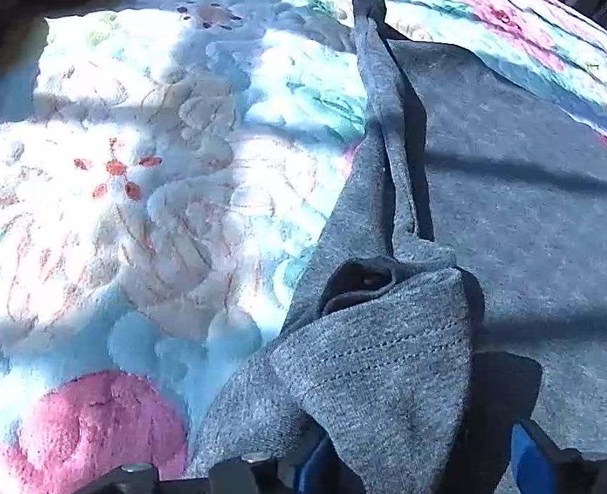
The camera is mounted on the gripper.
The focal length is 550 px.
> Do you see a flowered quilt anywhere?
yep
